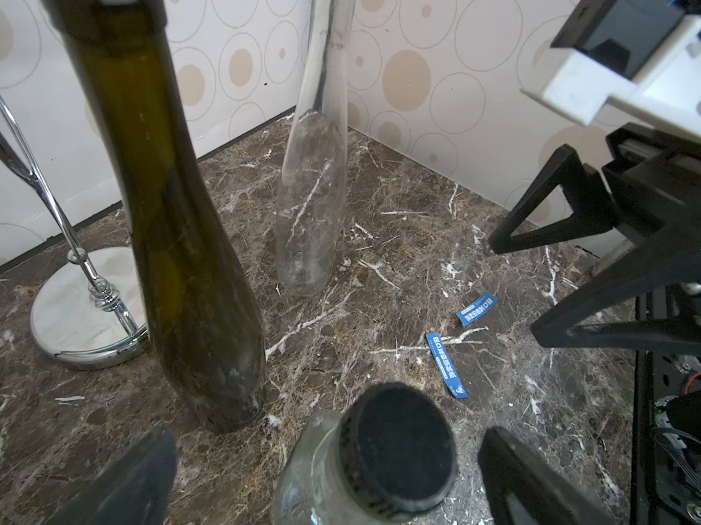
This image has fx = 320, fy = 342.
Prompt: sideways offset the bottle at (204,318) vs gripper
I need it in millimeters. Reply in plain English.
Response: Measured left/right from the fingertips, the bottle at (204,318) sits 66 mm to the left.

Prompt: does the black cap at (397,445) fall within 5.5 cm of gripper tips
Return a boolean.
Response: True

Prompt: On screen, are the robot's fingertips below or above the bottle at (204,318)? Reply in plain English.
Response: In the photo, the robot's fingertips are below the bottle at (204,318).

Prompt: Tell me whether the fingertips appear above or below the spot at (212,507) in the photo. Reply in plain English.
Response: In the photo, the fingertips are above the spot at (212,507).

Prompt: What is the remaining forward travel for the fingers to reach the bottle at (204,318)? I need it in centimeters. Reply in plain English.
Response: To be level with the bottle at (204,318), the gripper must still advance 7.8 cm.

